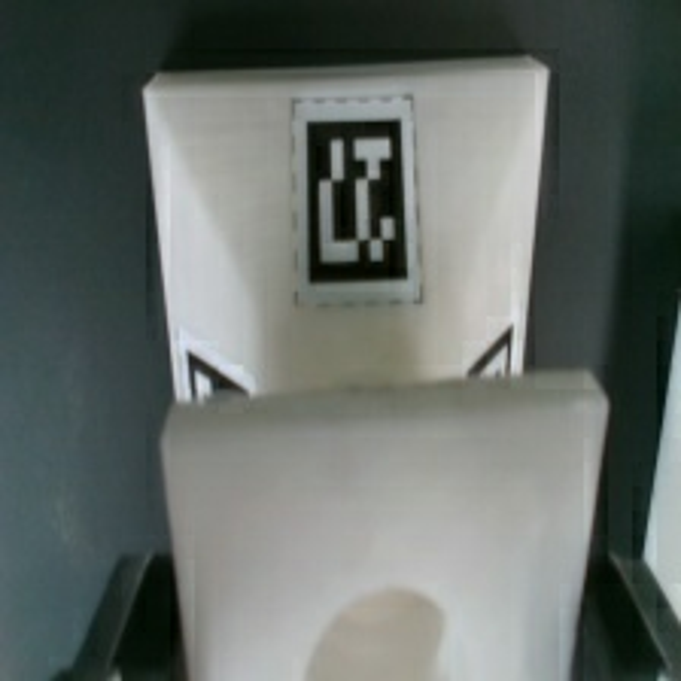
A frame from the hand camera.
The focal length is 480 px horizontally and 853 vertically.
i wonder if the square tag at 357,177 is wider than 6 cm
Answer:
No
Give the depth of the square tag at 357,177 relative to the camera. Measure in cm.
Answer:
10.8
